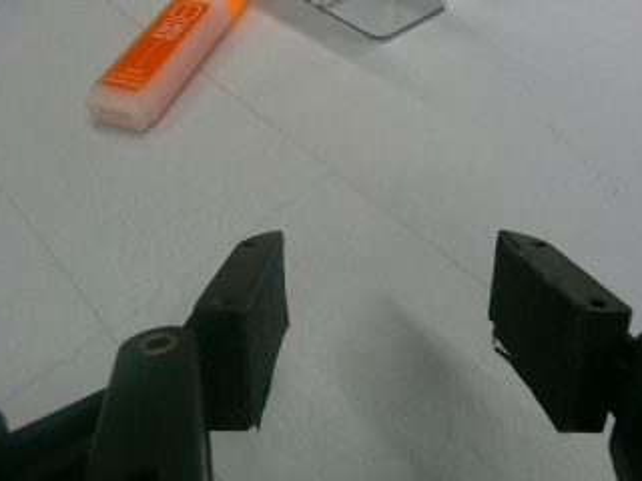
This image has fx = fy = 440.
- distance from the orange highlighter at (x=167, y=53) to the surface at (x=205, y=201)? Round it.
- Approximately 0.07 m
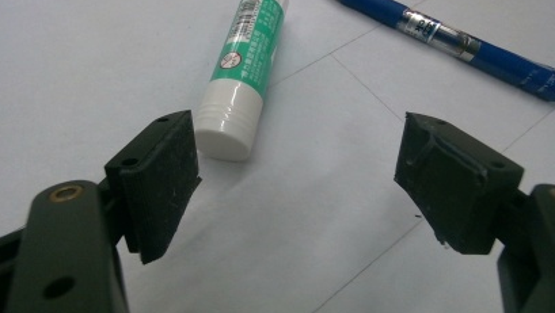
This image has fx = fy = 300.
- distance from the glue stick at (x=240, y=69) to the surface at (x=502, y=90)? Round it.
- Approximately 0.13 m
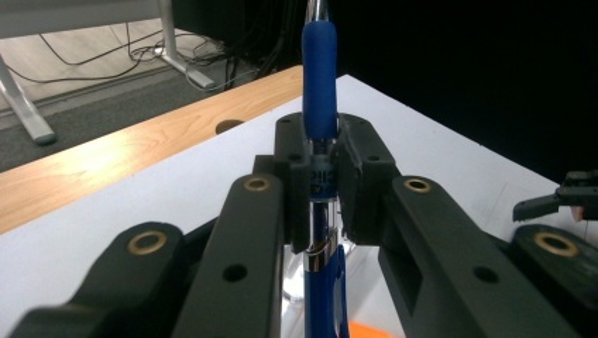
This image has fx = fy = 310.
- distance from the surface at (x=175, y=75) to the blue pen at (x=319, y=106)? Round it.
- Approximately 1.78 m
